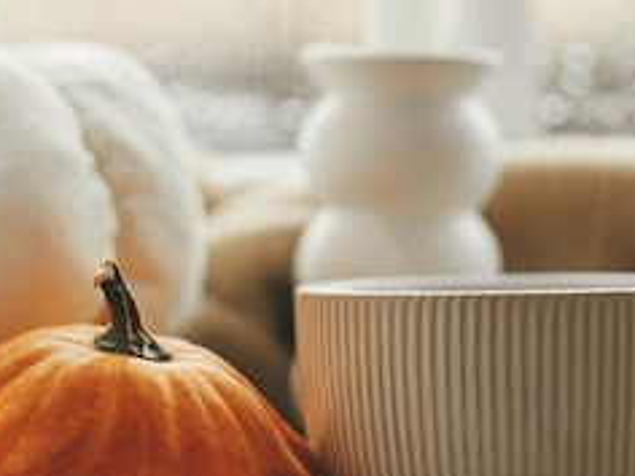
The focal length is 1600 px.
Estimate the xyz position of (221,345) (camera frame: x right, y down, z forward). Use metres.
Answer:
(-0.05, 0.06, 0.84)

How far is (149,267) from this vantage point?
697 millimetres

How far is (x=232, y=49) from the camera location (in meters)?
1.30

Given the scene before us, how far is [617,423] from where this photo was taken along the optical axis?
1.65 ft

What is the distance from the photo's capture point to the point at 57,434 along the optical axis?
1.64 ft

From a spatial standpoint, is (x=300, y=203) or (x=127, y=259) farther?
(x=300, y=203)

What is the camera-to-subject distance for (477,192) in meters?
0.82

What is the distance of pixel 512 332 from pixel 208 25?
841mm

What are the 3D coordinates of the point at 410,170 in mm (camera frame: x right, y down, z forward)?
(46, -33, 784)

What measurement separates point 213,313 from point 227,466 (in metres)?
0.35

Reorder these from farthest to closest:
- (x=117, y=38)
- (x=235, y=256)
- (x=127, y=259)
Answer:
(x=117, y=38), (x=235, y=256), (x=127, y=259)

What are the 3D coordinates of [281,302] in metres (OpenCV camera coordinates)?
(-0.02, 0.04, 0.90)

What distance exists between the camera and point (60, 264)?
638 mm

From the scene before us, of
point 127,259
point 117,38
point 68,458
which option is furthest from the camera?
point 117,38

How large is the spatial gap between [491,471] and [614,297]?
0.07 metres

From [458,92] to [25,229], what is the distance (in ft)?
0.86

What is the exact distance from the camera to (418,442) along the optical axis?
0.52 m

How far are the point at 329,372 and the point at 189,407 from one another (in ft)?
0.17

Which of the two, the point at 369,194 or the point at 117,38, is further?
the point at 117,38

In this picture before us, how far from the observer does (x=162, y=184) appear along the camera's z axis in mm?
699

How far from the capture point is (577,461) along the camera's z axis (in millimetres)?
501

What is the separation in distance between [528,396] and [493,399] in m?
0.01
